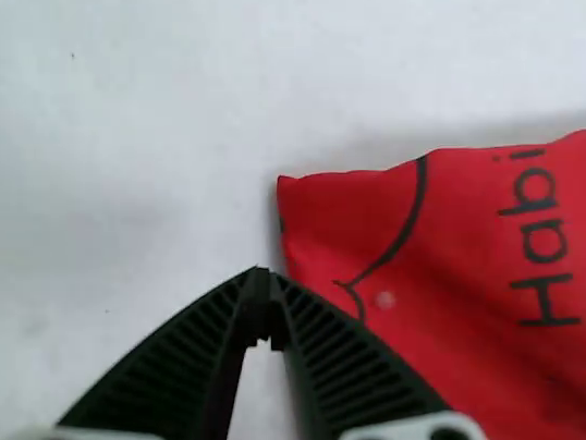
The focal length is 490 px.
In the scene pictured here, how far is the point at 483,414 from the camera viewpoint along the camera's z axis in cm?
16.8

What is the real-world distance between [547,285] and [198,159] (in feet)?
0.390

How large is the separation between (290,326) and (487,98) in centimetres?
11.5

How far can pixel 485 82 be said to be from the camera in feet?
0.562

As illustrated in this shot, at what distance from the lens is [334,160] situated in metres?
0.173

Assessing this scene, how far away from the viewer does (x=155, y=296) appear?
0.578ft

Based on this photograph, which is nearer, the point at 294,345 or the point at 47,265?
the point at 294,345

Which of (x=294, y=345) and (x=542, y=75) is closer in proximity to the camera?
(x=294, y=345)

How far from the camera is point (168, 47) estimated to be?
165 millimetres

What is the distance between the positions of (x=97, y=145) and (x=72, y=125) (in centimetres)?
1.0

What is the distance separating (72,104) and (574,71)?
17.3 cm

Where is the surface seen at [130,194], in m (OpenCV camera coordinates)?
(-0.056, -0.009, 0.171)

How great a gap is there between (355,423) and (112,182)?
0.123 meters

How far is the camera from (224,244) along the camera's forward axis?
17.5 centimetres

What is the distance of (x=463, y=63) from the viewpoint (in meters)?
0.170

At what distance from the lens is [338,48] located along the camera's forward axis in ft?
0.549

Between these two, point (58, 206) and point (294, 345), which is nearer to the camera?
point (294, 345)

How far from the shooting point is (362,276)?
0.537 feet

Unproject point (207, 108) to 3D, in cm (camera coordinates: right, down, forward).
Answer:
(-2.9, -3.8, 16.8)

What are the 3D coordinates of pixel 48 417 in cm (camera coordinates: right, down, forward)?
(-8.8, 7.1, 18.0)

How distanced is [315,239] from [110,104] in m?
0.083
